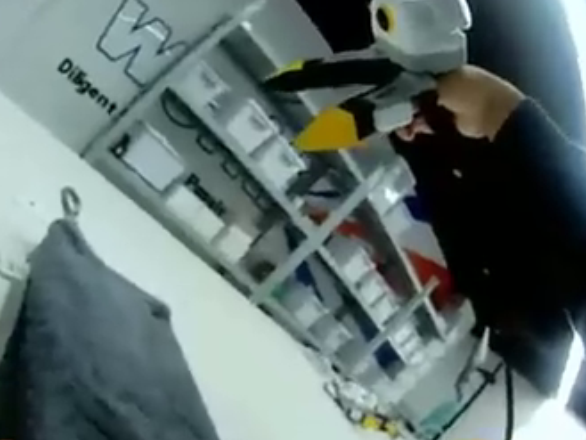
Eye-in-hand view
How far off is the point at [385, 250] from the point at [250, 187] in m? A rough figure will do. Answer in JSON.
Answer: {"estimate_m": 1.4}
Guess how far the point at [325, 426] is from the lens. Measure in m. A rough figure will do. Answer in JSON.
Answer: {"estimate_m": 0.7}
Is it the case that the point at [230, 170] is closer to the camera than the point at [73, 105]? Answer in JSON.
Answer: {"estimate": false}
I need to know: is the point at [385, 250] nearer the camera than the point at [250, 187] is? Answer in JSON.
Answer: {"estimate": false}
Tell me the distance from the viewpoint to the point at [77, 141]. Measure in m. A rough figure will do. Answer in JSON.
Answer: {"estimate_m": 2.2}
What's the camera depth reading for the point at [93, 93] in m? A rough figure will do. Answer in JSON.
Answer: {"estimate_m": 2.2}
